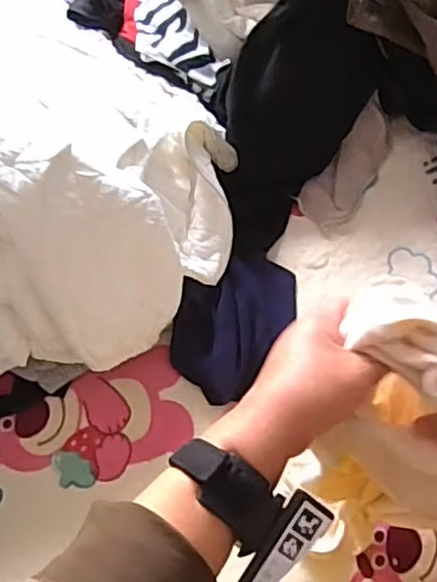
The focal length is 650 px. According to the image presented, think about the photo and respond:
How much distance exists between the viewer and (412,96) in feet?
3.29

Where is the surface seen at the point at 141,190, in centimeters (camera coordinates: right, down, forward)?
(-9.3, -12.4, 82.0)

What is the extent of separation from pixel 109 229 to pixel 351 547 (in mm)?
502

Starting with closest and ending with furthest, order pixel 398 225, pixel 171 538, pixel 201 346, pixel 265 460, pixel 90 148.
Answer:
1. pixel 171 538
2. pixel 265 460
3. pixel 90 148
4. pixel 201 346
5. pixel 398 225

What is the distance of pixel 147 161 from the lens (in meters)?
0.86

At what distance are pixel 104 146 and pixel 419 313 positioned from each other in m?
0.52

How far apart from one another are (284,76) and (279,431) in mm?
684

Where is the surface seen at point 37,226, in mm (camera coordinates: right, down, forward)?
(-201, -72, 754)

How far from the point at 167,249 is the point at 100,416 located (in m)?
0.27

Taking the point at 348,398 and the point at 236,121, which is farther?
the point at 236,121

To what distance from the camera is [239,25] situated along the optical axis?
0.98m

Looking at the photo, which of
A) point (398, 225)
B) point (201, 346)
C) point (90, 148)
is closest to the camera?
point (90, 148)

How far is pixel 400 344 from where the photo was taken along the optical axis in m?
0.42

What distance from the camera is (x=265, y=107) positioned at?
96.0cm

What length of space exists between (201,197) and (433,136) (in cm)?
40.8

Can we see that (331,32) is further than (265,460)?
Yes

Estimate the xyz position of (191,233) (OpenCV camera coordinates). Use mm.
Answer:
(-37, -80, 919)

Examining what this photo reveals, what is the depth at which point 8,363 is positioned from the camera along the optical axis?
89.9 centimetres

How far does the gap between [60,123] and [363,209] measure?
48.6cm

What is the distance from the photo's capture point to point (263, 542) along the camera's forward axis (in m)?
0.38

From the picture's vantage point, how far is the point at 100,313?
0.83 m

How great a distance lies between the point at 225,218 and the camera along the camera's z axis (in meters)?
0.92
